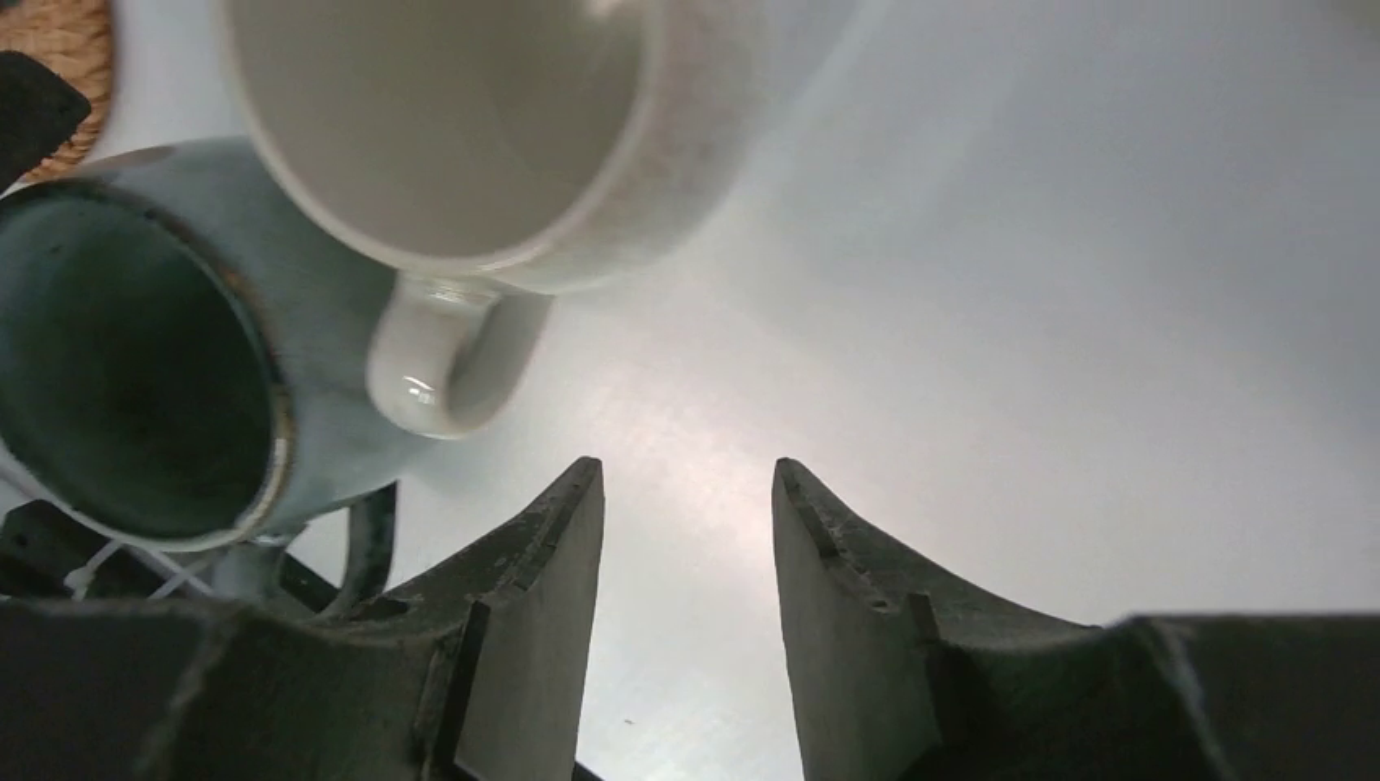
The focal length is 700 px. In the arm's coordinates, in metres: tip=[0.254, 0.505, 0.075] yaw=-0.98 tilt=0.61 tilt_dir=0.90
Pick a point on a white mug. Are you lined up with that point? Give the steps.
White mug: at (505, 139)
Going straight down, the gripper lands at: (733, 385)
Error right in the picture ~ -0.063 m
Error up in the picture ~ 0.069 m
Picture right, in the arm's axes = (cos(yaw), sin(yaw)) = (cos(-0.98), sin(-0.98)) = (0.557, -0.830)
Picture up, in the arm's axes = (-sin(yaw), cos(yaw)) = (0.830, 0.557)
Move = error right * picture right + error up * picture up = -0.063 * (0.557, -0.830) + 0.069 * (0.830, 0.557) = (0.022, 0.091) m
Target = tip + move = (0.254, 0.505) + (0.022, 0.091) = (0.276, 0.596) m
Distance to move = sqrt(0.022**2 + 0.091**2) = 0.094 m
Lined up (within 0.02 m)? 0.094 >= 0.02, so no
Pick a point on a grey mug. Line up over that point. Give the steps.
Grey mug: at (194, 422)
Going straight down, the gripper lands at: (733, 385)
Error right in the picture ~ -0.137 m
Error up in the picture ~ -0.003 m
Picture right, in the arm's axes = (cos(yaw), sin(yaw)) = (cos(-0.98), sin(-0.98)) = (0.557, -0.830)
Picture up, in the arm's axes = (-sin(yaw), cos(yaw)) = (0.830, 0.557)
Move = error right * picture right + error up * picture up = -0.137 * (0.557, -0.830) + (-0.003) * (0.830, 0.557) = (-0.079, 0.112) m
Target = tip + move = (0.254, 0.505) + (-0.079, 0.112) = (0.175, 0.617) m
Distance to move = sqrt((-0.079)**2 + 0.112**2) = 0.137 m
Lined up before moving (within 0.02 m)? 0.137 >= 0.02, so no
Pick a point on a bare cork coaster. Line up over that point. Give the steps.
Bare cork coaster: at (69, 36)
Going straight down, the gripper lands at: (733, 385)
Error right in the picture ~ -0.201 m
Error up in the picture ~ 0.099 m
Picture right, in the arm's axes = (cos(yaw), sin(yaw)) = (cos(-0.98), sin(-0.98)) = (0.557, -0.830)
Picture up, in the arm's axes = (-sin(yaw), cos(yaw)) = (0.830, 0.557)
Move = error right * picture right + error up * picture up = -0.201 * (0.557, -0.830) + 0.099 * (0.830, 0.557) = (-0.030, 0.222) m
Target = tip + move = (0.254, 0.505) + (-0.030, 0.222) = (0.224, 0.727) m
Distance to move = sqrt((-0.030)**2 + 0.222**2) = 0.224 m
Lined up before moving (within 0.02 m)? 0.224 >= 0.02, so no
